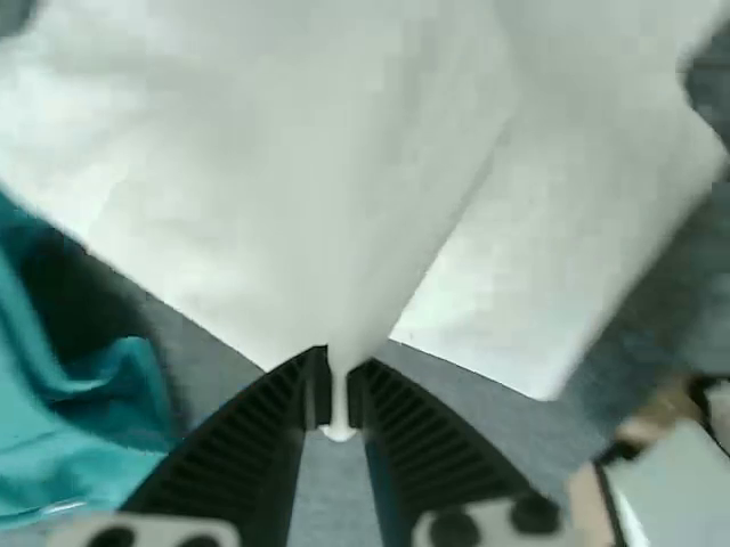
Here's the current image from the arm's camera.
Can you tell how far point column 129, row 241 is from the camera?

21.3 centimeters from the camera.

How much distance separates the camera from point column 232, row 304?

21.1 centimeters or so.

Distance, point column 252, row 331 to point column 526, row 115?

Roughly 13.6 centimeters.

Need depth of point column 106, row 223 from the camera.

Point column 106, row 223 sits about 20.9 centimeters away.

